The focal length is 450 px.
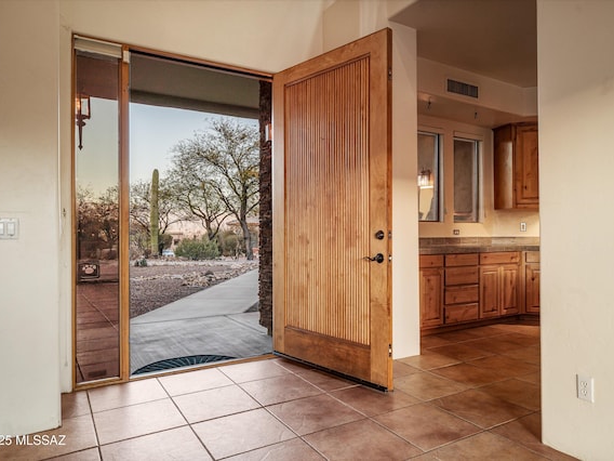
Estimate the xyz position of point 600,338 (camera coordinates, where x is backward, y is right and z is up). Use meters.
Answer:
(-1.95, 1.29, -0.47)

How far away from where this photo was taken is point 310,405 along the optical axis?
2.74 metres

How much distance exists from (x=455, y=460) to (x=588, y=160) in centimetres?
149

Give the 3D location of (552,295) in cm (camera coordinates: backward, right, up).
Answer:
(-214, 118, -32)

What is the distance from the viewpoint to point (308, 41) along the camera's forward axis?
3981mm

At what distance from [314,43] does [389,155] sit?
167cm

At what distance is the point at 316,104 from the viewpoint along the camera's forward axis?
11.3 feet

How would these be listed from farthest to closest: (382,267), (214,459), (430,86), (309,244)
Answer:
(430,86) > (309,244) > (382,267) > (214,459)

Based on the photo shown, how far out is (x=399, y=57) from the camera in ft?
12.3

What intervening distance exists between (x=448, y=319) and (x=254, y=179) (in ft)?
13.1

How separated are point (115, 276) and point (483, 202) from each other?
15.2 ft

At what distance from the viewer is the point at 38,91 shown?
246 cm

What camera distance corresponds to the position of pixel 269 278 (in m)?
4.70

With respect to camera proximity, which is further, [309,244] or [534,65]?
[534,65]

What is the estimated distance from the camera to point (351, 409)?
2.67 metres

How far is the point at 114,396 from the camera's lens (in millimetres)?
2934

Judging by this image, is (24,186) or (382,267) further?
(382,267)

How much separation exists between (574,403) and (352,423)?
3.61 ft

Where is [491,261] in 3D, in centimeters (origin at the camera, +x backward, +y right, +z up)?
(-514, 212, -35)

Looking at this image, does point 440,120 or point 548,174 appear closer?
point 548,174

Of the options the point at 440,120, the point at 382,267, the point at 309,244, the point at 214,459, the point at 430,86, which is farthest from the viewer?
the point at 440,120

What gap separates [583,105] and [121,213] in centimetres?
286

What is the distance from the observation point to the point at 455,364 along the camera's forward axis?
11.9 feet
